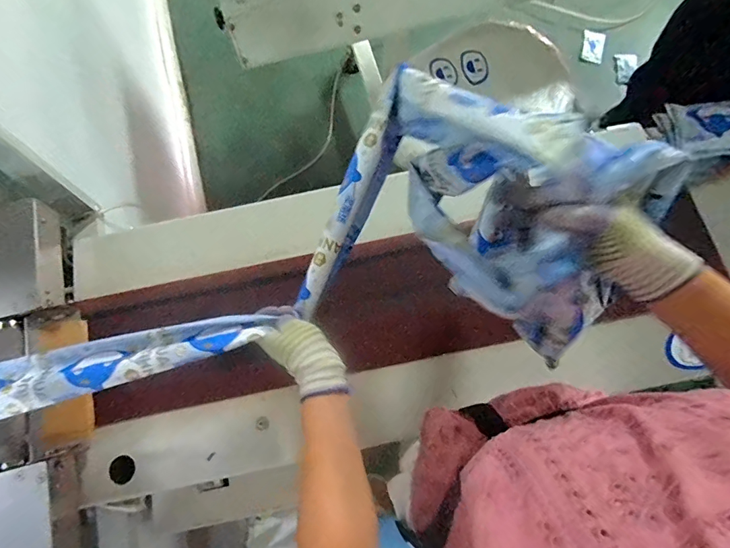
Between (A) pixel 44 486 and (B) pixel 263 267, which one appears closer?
(A) pixel 44 486

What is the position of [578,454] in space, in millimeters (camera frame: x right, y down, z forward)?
(137, 117, 270)

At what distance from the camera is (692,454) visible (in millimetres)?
233

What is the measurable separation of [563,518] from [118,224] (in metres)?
0.96

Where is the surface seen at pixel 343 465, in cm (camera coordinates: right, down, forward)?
(-2.1, 18.4, 39.3)

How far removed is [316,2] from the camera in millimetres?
943

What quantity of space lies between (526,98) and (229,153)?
3.617 ft

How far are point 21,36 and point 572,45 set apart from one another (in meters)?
1.79

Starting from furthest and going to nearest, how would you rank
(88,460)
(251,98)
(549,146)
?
(251,98) > (88,460) > (549,146)

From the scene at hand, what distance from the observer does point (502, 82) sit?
1.12 meters

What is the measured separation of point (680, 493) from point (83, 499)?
0.66 m

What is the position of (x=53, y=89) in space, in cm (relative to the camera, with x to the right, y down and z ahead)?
(-63.1, -37.1, 86.1)

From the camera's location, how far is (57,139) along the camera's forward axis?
0.81m

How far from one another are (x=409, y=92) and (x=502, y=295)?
245mm

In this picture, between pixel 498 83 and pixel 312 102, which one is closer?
pixel 498 83

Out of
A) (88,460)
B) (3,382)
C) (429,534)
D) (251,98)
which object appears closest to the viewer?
(429,534)

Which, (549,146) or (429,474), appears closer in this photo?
(549,146)

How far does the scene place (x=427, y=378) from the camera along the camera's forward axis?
2.019 feet

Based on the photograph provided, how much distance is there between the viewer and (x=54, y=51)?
0.92 metres

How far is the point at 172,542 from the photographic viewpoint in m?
0.76

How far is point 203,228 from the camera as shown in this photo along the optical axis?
685mm

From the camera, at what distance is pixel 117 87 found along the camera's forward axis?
1154mm

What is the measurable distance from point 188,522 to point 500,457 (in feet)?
2.01
